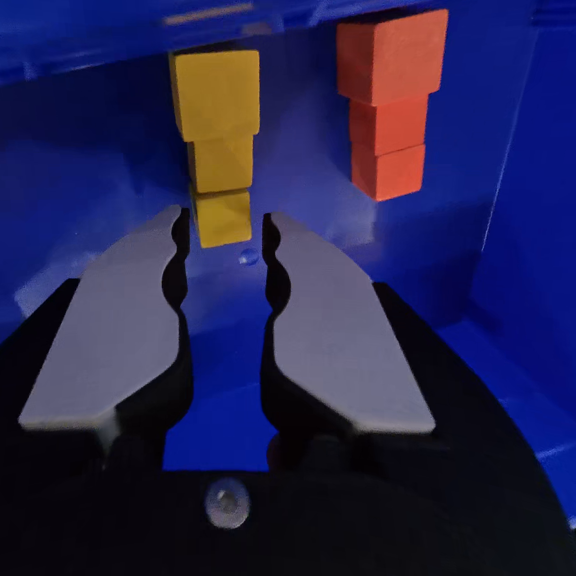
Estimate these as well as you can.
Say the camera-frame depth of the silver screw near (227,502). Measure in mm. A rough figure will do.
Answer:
56
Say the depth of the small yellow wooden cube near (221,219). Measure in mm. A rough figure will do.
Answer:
137
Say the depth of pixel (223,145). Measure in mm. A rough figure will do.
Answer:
118
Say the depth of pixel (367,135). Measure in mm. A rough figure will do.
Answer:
144
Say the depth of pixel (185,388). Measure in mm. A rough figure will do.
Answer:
75
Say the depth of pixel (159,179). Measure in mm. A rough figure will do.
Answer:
140
